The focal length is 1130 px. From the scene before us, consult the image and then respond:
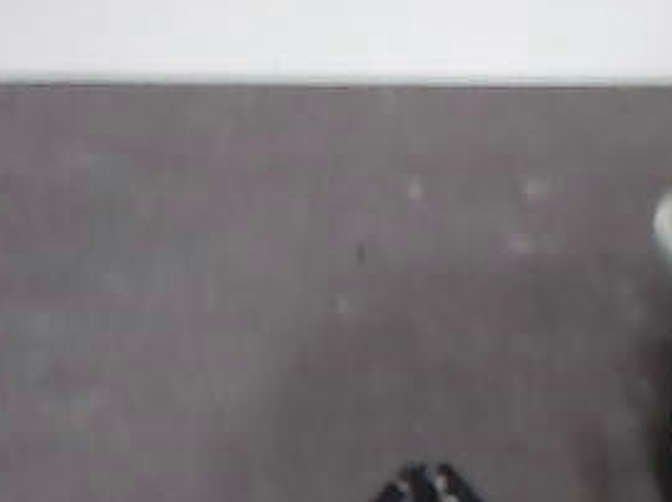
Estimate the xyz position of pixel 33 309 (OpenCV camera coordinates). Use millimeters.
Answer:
(-126, 25, 486)

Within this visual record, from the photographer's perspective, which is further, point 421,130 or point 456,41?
point 456,41

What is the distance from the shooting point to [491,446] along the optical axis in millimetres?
386

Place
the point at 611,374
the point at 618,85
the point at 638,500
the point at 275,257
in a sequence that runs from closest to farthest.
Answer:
the point at 638,500, the point at 611,374, the point at 275,257, the point at 618,85

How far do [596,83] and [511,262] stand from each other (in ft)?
0.986

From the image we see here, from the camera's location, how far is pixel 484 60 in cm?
78.7

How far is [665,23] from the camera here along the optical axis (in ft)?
2.529

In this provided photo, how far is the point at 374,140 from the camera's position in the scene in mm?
671

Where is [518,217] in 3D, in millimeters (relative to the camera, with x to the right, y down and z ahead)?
(92, -17, 562)

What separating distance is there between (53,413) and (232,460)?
73 mm

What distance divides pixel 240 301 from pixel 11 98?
0.337 m

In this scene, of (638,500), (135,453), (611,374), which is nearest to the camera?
(638,500)

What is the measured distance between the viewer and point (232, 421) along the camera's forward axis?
0.405m

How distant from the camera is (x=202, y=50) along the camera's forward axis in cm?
79.1

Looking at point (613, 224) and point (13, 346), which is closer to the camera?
point (13, 346)

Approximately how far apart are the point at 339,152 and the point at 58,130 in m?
0.173

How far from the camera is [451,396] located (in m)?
0.415

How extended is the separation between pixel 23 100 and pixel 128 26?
88 mm

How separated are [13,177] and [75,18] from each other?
196mm

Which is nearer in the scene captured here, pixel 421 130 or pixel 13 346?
pixel 13 346

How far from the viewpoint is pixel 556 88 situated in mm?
761

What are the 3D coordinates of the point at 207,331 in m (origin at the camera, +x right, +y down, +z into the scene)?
(-0.052, 0.033, 0.465)

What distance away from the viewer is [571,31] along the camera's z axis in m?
0.776
